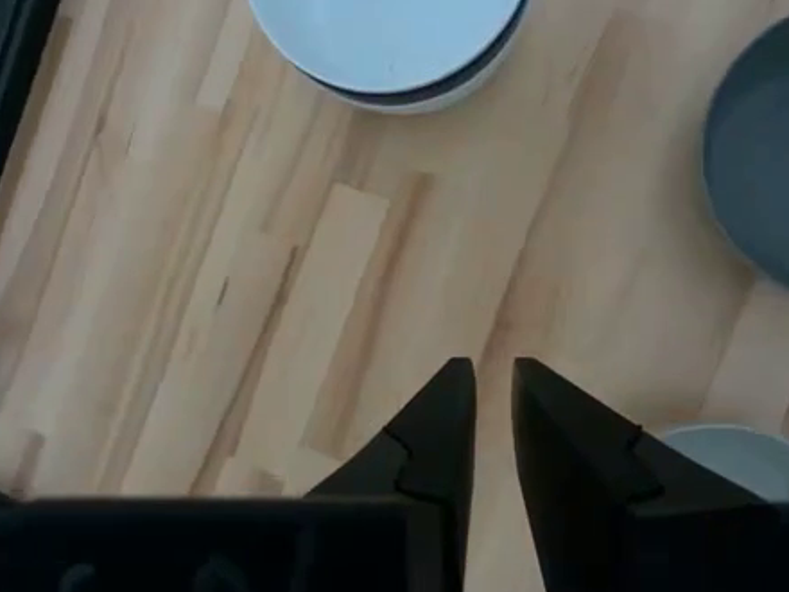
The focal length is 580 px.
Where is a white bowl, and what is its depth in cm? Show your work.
Location: (377, 24)
Edges: (259, 26), (506, 26)
Size in the image = 506 - 259 = 247 px
True size ≈ 13.0 cm
Distance from the camera = focal length * true size / size in the image = 580 * 13.0 / 247 = 30.5 cm
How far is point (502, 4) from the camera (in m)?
0.303
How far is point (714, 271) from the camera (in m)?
0.360
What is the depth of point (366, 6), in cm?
33.0
